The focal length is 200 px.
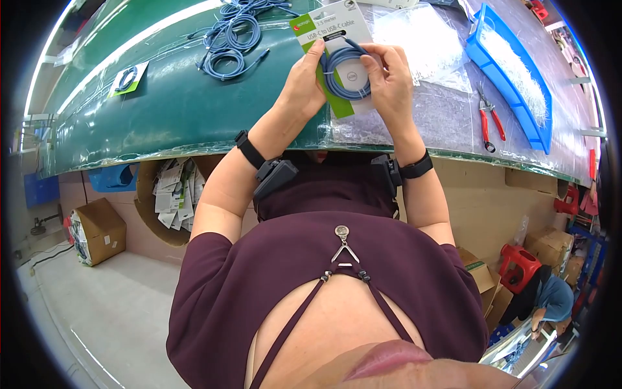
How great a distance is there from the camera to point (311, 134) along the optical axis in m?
0.36

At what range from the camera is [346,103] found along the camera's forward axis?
0.964 feet

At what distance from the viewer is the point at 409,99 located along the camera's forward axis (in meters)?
0.22

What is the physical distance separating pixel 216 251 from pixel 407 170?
295 millimetres

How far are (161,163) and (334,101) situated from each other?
97.4 centimetres

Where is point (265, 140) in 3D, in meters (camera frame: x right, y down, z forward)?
(-0.062, -0.070, 0.271)

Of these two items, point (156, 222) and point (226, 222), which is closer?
point (226, 222)

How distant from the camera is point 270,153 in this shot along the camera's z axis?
28.9 cm

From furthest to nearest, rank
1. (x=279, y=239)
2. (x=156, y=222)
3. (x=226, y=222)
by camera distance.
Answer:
(x=156, y=222) > (x=226, y=222) > (x=279, y=239)

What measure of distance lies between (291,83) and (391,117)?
142mm

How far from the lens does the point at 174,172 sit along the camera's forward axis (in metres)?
0.78

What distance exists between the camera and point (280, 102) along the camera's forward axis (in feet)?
0.82

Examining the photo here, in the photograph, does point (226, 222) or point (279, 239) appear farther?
point (226, 222)

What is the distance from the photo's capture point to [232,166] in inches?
11.25

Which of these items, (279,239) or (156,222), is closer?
(279,239)

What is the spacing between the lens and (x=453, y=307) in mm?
144

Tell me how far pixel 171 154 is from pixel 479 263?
1567 millimetres

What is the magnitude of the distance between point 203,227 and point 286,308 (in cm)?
17.8

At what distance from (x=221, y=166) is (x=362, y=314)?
11.11 inches

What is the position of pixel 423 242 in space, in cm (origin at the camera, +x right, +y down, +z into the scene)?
(14.0, 6.5, 21.1)

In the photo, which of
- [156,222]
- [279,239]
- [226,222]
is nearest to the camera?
[279,239]

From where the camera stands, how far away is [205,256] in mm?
212

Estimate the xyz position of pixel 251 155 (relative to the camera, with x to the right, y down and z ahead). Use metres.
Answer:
(-0.087, -0.051, 0.285)
